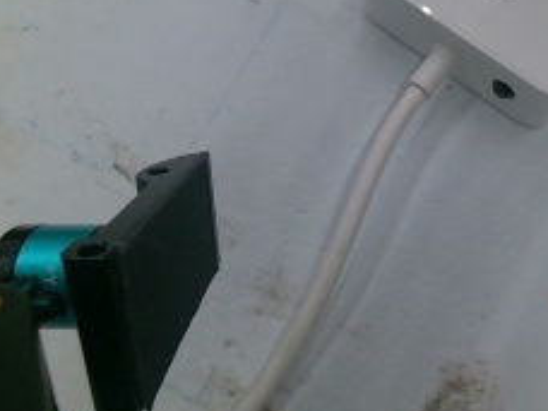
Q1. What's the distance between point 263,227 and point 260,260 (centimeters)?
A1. Roughly 1.2 centimetres

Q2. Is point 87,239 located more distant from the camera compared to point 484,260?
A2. No

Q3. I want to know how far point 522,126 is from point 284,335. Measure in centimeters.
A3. Roughly 11.6 centimetres

